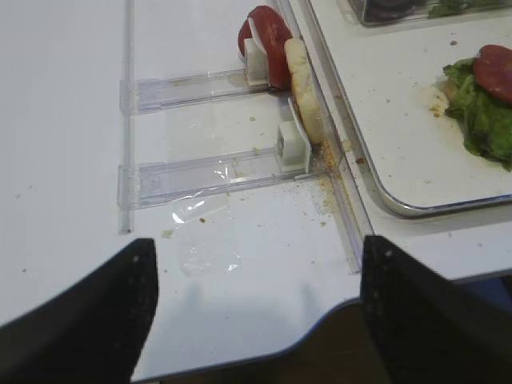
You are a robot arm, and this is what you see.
Q: Along the gripper's pointing direction, how far is the fingertip plane from the tomato slice located at (493, 66) (millimetres)? No need to be exact. Just the number.
A: 243
Q: Does reaching the tomato slice located at (493, 66) mean moving the hand left or right?
A: right
Q: How big a vertical shift, in the end effector's frame, aims the gripper at the tomato slice located at (493, 66) (millimetres)? No need to be exact. Just the number. Count up as positive.
A: +32
